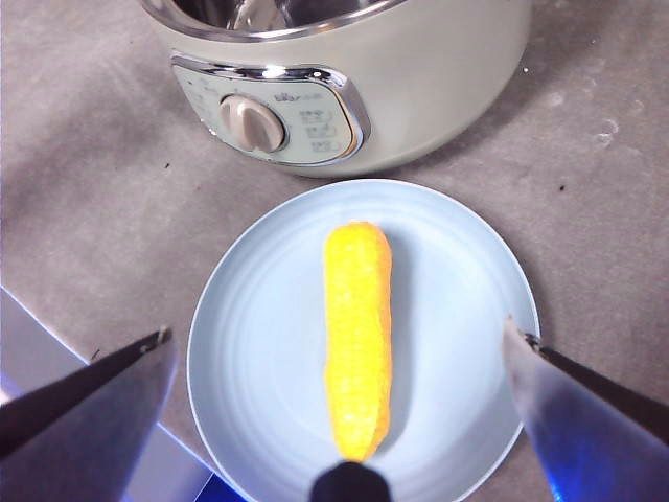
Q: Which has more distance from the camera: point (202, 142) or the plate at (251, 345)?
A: Point (202, 142) is deeper.
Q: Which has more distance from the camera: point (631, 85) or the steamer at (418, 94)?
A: Point (631, 85) is deeper.
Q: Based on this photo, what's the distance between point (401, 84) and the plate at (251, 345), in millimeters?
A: ~180 millimeters
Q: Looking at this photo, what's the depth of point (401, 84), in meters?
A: Somewhere near 0.253 meters.
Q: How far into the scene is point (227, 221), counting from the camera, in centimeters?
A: Roughly 35.3 centimeters from the viewpoint.
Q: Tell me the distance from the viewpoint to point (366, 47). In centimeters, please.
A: Roughly 23.0 centimeters.
